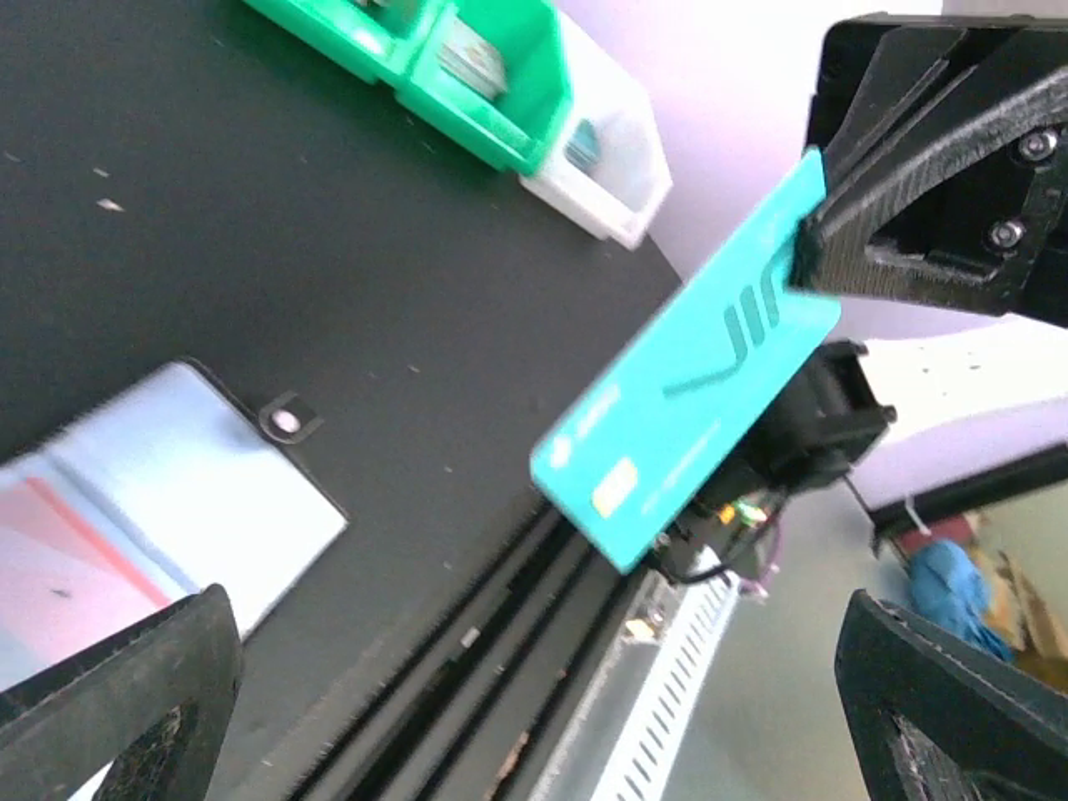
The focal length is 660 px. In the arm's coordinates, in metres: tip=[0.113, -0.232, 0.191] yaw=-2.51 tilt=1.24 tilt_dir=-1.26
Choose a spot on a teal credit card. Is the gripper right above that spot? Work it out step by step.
Teal credit card: pixel (685, 409)
Spot straight below the gripper: (147, 776)
Offset right in the image ≈ 0.029 m
Offset up in the image ≈ 0.050 m
Image right, in the arm's axes = (cos(yaw), sin(yaw)) = (cos(-2.51), sin(-2.51)) = (-0.807, -0.590)
Image up, in the arm's axes = (-sin(yaw), cos(yaw)) = (0.590, -0.807)
Move = offset right × image right + offset up × image up = 0.029 × (-0.807, -0.590) + 0.050 × (0.590, -0.807) = (0.006, -0.057) m
Target = tip + move = (0.113, -0.232) + (0.006, -0.057) = (0.119, -0.289) m
Distance to move = √(0.006² + (-0.057)²) = 0.057 m
Lined up (within 0.02 m)? 0.057 ≥ 0.02, so no
